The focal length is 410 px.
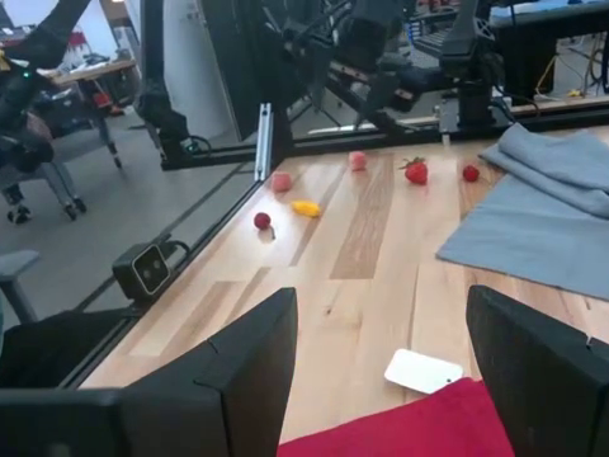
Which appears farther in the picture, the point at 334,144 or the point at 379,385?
the point at 334,144

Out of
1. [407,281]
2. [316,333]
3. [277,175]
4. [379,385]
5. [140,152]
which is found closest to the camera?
[379,385]

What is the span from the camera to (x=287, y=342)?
0.09m

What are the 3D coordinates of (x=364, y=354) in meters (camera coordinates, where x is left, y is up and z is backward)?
(-0.048, -0.099, -0.318)

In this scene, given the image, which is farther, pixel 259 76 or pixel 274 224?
pixel 259 76

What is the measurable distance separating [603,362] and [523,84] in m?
1.18

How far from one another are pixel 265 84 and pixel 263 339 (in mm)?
737

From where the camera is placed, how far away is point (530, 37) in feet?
3.16

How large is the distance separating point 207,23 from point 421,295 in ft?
12.43

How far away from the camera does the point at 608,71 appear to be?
4.251ft

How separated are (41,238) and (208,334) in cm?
328.3

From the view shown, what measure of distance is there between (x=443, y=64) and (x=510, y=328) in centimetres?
66.0

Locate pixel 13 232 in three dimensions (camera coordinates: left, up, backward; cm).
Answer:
(223.1, -3.5, -337.3)

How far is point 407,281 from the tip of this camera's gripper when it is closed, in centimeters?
29.2

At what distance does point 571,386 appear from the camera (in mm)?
60

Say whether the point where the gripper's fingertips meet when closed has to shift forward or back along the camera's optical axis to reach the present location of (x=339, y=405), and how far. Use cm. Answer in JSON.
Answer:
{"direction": "forward", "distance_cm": 17.5}

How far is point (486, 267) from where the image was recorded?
376mm

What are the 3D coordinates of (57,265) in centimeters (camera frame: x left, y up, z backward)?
(149.9, -23.0, -265.2)

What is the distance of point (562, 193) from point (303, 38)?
1.163ft

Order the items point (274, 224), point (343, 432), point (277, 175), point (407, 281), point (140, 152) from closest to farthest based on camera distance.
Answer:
point (343, 432), point (407, 281), point (274, 224), point (277, 175), point (140, 152)

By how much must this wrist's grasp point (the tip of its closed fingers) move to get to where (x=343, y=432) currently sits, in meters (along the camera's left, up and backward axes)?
(-0.004, -0.109, -0.148)

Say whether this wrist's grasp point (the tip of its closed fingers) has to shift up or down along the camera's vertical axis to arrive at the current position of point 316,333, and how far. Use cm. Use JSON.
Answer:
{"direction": "down", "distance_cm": 7.1}

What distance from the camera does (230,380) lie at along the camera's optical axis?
0.06m

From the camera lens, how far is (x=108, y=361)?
1.267 feet

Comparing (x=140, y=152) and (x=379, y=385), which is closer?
(x=379, y=385)

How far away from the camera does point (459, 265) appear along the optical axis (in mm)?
387

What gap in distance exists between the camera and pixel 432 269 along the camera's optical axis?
0.39 meters
